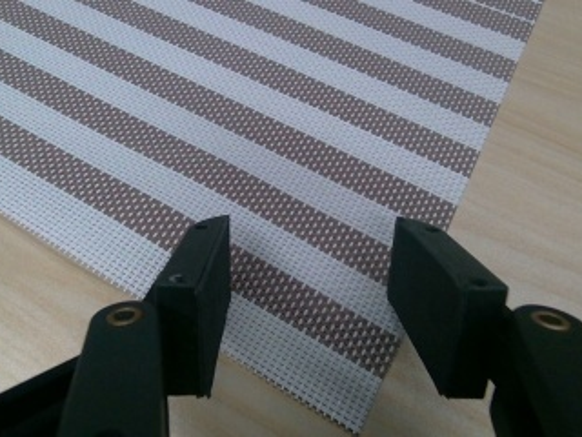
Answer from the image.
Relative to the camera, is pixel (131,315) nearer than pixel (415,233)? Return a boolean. true
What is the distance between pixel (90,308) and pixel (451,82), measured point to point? About 144mm apart.
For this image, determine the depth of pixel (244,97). It's about 141mm away.
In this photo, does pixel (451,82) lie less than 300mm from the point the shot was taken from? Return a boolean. true
